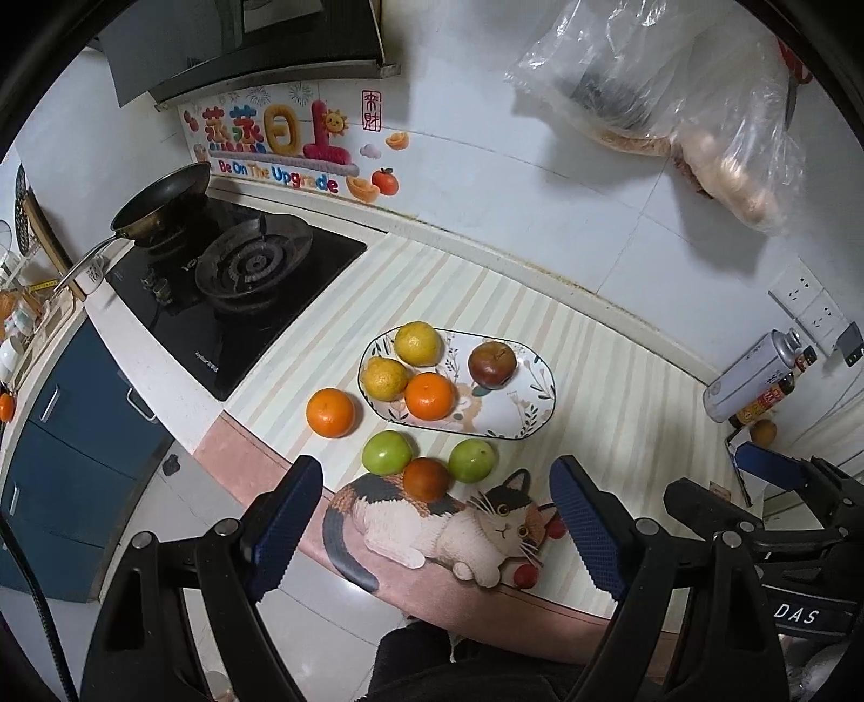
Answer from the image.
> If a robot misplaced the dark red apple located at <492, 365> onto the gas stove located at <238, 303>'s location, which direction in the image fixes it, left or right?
right
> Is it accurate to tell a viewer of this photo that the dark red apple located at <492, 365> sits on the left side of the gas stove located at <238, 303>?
no
